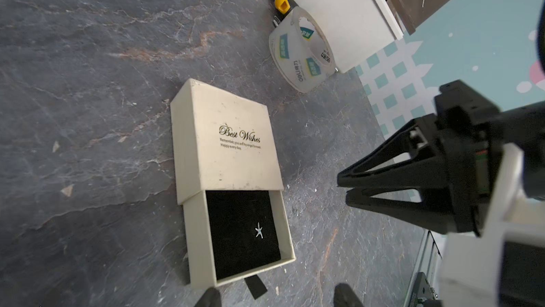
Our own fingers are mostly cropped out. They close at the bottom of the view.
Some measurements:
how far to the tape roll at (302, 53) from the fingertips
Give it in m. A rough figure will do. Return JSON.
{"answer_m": 0.30}
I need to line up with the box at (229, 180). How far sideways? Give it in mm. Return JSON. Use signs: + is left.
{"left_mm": 33}
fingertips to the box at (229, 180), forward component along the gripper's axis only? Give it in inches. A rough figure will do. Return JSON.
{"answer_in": 3}
